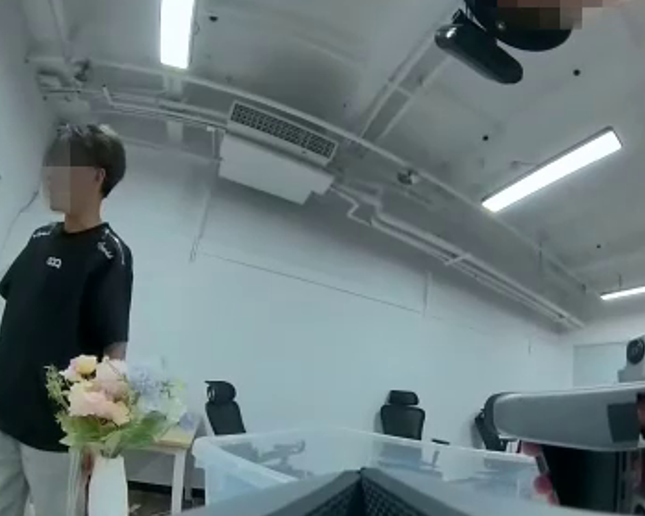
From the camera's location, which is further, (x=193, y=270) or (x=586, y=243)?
(x=586, y=243)

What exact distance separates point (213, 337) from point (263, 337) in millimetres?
442

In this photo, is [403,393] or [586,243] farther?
[586,243]

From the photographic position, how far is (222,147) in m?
2.312

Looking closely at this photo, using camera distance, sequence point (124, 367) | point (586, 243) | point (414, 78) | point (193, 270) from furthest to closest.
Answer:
point (586, 243) > point (193, 270) > point (414, 78) > point (124, 367)

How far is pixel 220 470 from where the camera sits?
0.957 feet

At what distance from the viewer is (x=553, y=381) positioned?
3793mm

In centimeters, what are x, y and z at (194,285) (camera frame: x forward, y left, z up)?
(242.0, 113.1, -21.0)

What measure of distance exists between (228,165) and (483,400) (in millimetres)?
4062

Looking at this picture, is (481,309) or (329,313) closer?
(329,313)

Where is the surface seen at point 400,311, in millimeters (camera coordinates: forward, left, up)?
(3071, -884, -594)

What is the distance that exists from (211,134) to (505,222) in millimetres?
3127

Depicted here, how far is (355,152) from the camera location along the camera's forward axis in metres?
2.849

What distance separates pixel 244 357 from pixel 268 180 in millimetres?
1610

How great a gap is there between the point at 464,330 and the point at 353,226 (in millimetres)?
1989

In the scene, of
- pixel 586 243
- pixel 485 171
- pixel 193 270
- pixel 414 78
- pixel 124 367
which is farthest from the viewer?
pixel 586 243

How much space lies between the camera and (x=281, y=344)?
8.209ft

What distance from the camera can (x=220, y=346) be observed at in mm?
2311

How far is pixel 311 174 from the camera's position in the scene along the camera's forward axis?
2.485 metres

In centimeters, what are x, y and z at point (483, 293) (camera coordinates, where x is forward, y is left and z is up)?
(369.2, -234.6, -42.9)

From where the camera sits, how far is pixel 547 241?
365.7 centimetres

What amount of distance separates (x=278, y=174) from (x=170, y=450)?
2222 millimetres

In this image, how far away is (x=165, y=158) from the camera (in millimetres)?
2709
